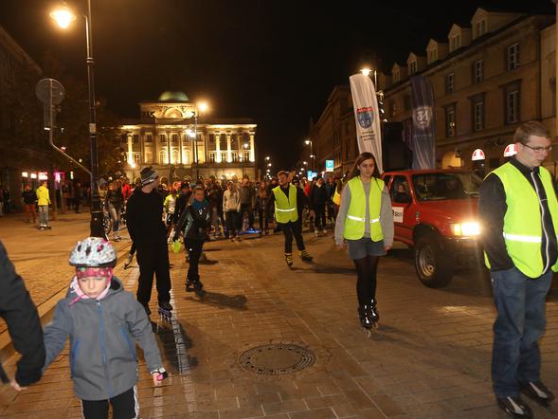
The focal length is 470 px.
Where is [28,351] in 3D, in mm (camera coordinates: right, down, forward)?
(-1040, 589, 1940)

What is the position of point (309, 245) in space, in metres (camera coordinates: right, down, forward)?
(0.83, 0.97, 12.96)

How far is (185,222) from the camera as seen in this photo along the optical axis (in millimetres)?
7677

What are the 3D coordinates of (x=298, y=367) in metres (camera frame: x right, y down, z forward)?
(0.18, 1.47, 4.40)

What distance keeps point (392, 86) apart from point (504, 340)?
46.4 m

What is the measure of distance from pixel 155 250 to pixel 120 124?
43476 mm

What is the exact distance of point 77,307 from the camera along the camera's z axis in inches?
103

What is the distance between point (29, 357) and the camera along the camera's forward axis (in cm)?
197

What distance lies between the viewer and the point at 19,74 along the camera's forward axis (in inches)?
1079

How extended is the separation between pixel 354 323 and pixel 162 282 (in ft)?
8.12

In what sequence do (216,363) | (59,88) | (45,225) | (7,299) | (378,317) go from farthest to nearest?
(45,225)
(59,88)
(378,317)
(216,363)
(7,299)

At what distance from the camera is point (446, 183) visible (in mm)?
8320

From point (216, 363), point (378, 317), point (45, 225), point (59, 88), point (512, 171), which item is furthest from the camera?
point (45, 225)

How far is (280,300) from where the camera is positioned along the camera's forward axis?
6944mm

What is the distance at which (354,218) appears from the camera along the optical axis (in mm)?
5349

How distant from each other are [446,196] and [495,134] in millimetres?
26749

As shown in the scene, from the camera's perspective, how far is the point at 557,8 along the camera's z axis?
75.4 feet

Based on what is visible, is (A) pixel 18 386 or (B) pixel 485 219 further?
(B) pixel 485 219

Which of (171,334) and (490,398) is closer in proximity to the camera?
(490,398)

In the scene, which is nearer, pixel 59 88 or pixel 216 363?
pixel 216 363

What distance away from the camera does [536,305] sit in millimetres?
3444

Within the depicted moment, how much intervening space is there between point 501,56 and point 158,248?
102ft

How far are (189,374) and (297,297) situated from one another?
3.05 meters
